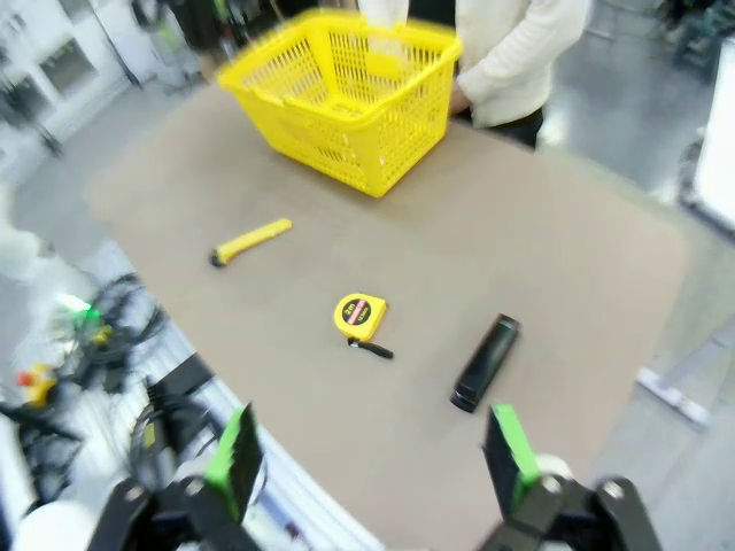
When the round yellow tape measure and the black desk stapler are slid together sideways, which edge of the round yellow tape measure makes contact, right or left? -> right
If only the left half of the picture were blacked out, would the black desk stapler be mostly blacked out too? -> no
